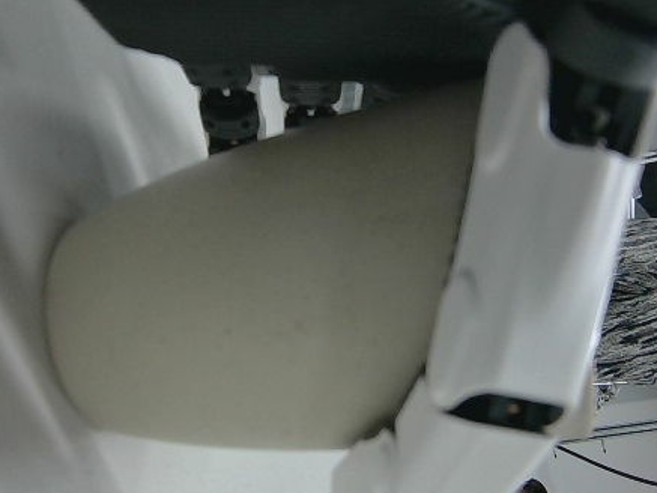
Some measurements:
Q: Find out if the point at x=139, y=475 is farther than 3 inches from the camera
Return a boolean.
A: True
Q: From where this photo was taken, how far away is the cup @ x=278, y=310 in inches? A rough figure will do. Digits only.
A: 4
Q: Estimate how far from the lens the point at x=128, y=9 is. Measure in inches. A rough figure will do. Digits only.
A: 4
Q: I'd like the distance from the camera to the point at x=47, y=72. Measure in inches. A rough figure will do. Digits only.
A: 7
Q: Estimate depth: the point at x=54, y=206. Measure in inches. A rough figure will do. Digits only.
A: 6
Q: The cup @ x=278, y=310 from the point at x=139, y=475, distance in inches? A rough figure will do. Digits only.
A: 3
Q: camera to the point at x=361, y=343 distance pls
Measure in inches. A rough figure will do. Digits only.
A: 4
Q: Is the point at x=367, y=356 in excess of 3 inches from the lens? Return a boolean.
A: True
